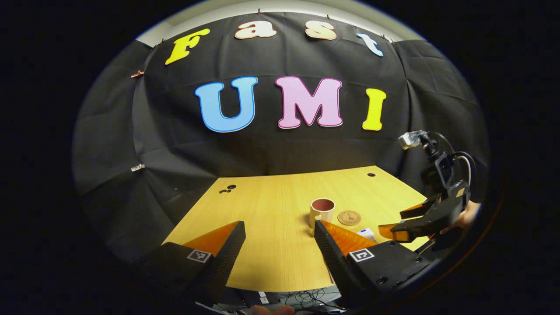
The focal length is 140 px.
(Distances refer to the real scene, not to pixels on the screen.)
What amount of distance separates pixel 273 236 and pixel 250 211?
17.2cm

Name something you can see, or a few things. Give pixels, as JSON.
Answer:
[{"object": "cup", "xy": [322, 210]}]

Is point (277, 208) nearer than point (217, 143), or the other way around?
point (277, 208)

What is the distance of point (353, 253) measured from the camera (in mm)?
65

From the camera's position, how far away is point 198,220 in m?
0.442

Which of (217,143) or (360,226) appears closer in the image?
(360,226)

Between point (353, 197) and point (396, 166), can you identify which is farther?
point (396, 166)

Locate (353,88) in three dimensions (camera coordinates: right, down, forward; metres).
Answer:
(0.407, -0.455, 0.594)

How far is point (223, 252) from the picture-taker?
76 mm

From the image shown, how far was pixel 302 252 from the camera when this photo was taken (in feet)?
1.029

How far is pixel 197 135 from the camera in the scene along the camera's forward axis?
25.18 inches

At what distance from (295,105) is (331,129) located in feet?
0.784

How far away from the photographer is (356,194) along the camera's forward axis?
552 millimetres

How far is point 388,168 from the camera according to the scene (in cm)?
80.8

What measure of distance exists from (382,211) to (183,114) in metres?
1.049

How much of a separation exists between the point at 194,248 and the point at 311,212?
381 millimetres

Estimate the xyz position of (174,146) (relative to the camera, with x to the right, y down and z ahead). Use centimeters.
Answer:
(-59.1, -9.1, 62.4)

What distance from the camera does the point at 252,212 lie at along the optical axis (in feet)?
1.664
